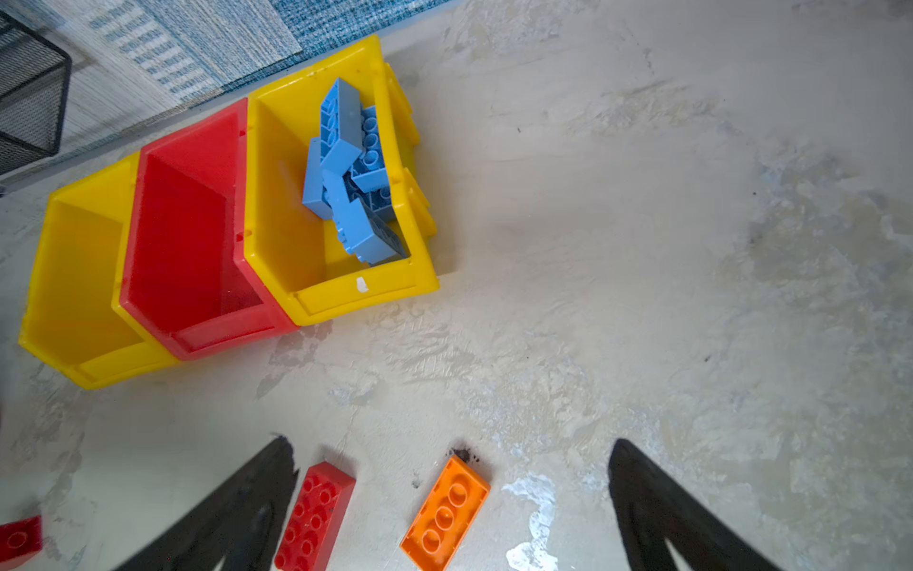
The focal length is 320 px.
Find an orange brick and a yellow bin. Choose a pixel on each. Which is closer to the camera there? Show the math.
Orange brick: at (461, 490), depth ≈ 21.8 cm
Yellow bin: at (283, 115), depth ≈ 27.9 cm
Compare the depths: 21.8 < 27.9
Closer: orange brick
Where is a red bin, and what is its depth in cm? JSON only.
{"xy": [195, 294], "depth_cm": 29.9}
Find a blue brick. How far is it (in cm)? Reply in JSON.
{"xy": [340, 110], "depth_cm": 24.5}
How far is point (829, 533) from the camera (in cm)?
17.2
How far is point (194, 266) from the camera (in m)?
0.305
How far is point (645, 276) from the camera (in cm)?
22.8
